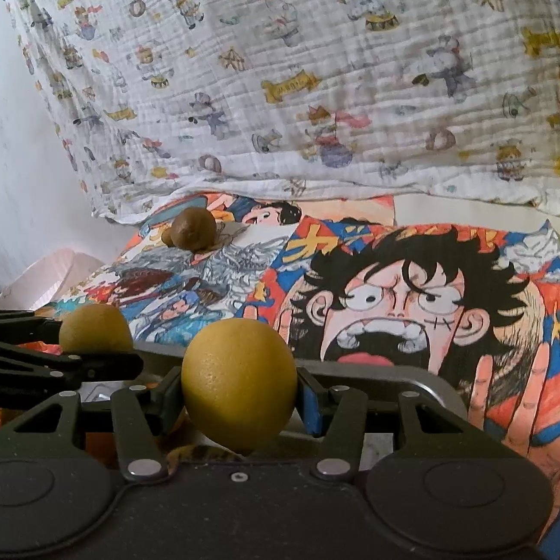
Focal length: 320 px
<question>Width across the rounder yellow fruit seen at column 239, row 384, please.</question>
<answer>4.7 centimeters</answer>
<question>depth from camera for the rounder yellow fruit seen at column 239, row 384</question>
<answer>11.3 centimeters</answer>
